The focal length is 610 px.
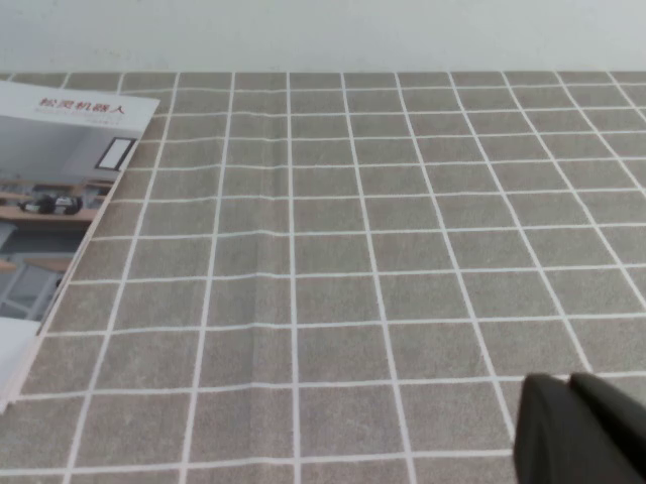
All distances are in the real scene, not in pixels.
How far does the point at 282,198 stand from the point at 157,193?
8.1 cm

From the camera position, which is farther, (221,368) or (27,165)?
(27,165)

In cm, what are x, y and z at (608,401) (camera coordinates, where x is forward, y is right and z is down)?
(10.2, 4.7, 2.4)

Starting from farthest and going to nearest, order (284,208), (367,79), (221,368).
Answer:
(367,79) > (284,208) > (221,368)

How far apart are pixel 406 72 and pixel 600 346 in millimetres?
314

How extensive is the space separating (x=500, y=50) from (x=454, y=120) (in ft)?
0.344

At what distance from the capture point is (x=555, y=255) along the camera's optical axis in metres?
0.369

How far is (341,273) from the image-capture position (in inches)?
13.80

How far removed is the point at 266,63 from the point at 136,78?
0.360ft

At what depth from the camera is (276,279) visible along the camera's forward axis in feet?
1.132

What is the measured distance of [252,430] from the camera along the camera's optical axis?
274 millimetres

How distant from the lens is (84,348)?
11.97 inches

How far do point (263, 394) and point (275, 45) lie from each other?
0.338 m

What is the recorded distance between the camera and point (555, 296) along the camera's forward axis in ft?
1.126

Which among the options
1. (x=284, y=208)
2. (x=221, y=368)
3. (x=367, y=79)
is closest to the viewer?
(x=221, y=368)

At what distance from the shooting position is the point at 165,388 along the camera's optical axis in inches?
11.35

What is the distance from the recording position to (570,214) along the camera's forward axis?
15.71 inches

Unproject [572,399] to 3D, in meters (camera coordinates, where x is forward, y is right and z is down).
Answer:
(0.103, 0.042, 0.024)

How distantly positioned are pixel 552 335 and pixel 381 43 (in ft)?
1.021

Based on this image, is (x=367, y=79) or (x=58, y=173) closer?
(x=58, y=173)

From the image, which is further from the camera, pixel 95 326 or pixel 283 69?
pixel 283 69

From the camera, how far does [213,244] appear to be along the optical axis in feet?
1.198

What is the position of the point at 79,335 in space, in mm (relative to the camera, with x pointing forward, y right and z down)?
(310, -121, 40)
